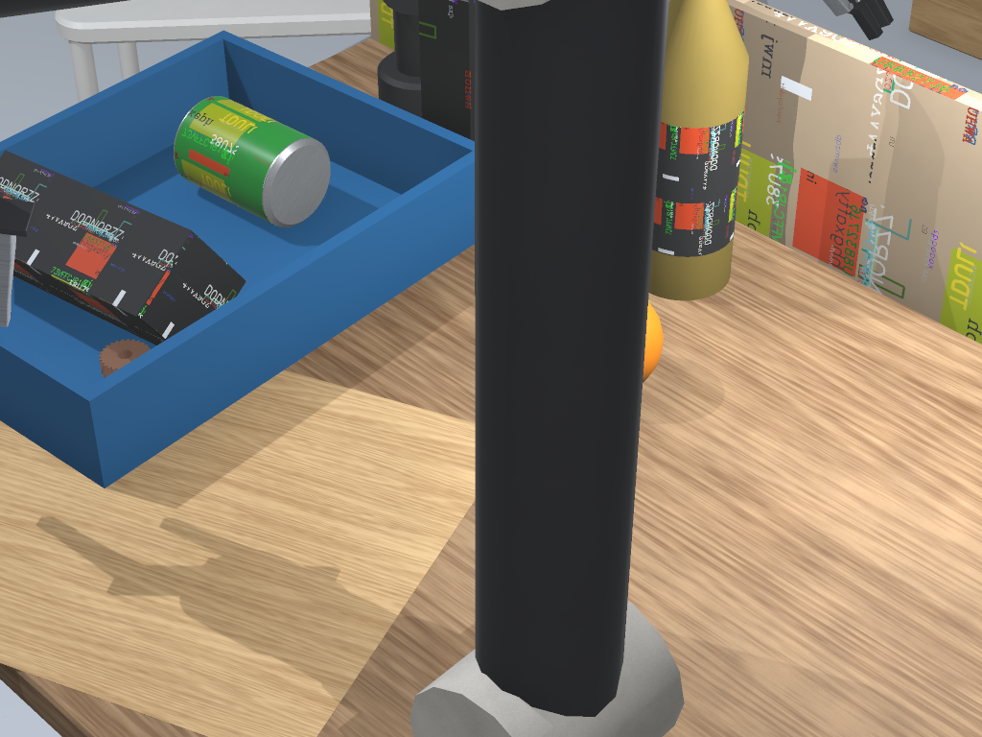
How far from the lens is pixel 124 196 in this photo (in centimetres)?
155.2

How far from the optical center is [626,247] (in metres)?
0.71

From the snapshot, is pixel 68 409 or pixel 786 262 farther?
pixel 786 262

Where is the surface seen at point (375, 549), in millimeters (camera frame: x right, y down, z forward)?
(-74, 116, 1228)

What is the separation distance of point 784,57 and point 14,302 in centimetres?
60.4

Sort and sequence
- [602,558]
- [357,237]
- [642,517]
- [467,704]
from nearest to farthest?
1. [602,558]
2. [467,704]
3. [642,517]
4. [357,237]

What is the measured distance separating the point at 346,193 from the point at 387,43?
0.883 ft

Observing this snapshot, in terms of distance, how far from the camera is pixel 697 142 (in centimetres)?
135.5

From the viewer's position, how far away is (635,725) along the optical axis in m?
0.89

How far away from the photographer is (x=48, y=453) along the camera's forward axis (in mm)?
1305

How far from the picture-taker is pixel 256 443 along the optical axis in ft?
4.30

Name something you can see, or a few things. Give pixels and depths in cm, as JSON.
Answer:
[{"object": "box", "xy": [113, 255], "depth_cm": 132.5}]

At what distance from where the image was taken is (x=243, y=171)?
4.854ft

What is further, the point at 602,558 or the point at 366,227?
the point at 366,227

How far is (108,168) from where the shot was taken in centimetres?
156.8

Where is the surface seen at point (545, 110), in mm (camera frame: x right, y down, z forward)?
(19, -90, 666)

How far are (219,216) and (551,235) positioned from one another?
0.87 meters

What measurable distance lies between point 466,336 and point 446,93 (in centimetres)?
20.9
